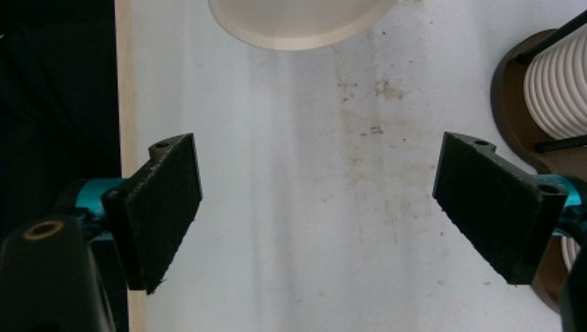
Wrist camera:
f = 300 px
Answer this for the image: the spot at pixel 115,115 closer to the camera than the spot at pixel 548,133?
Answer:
Nope
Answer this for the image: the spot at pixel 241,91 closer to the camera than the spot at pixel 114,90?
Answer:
Yep
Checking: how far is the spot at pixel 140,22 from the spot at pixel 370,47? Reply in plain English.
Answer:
The actual distance between the spot at pixel 140,22 and the spot at pixel 370,47 is close to 164 mm.
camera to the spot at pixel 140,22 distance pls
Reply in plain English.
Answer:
The image puts the spot at pixel 140,22 at a depth of 209 mm.
